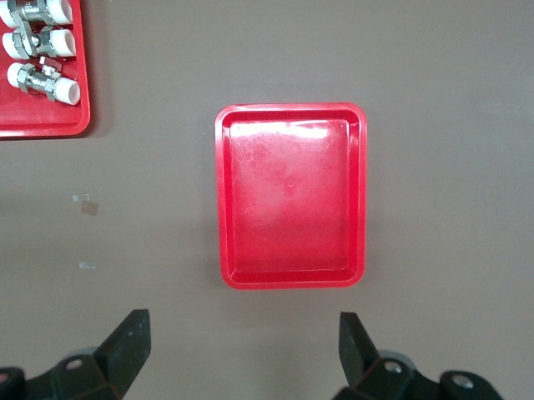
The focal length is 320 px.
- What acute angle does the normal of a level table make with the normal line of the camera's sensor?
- 7°.
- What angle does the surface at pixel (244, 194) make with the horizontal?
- 0°.
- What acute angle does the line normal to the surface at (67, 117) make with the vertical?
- 2°.
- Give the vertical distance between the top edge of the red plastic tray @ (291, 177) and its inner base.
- 0.030m.
